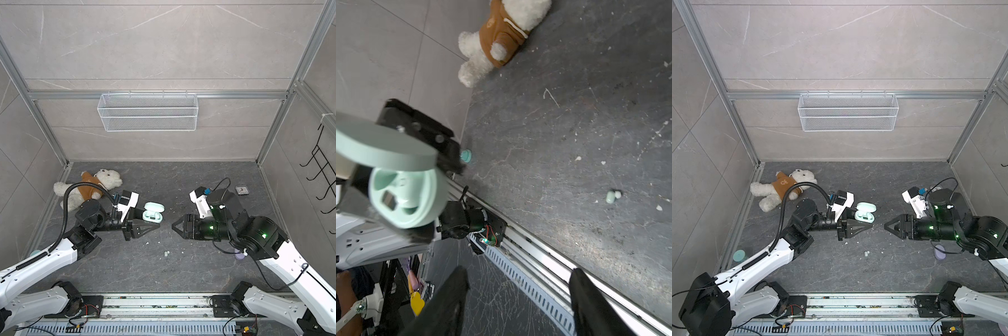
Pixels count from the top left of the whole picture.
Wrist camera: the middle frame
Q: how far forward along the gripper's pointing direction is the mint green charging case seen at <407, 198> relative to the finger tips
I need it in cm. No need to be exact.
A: About 2 cm, forward only.
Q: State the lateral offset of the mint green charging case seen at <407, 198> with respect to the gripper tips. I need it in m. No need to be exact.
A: My estimate is 0.06 m to the left.
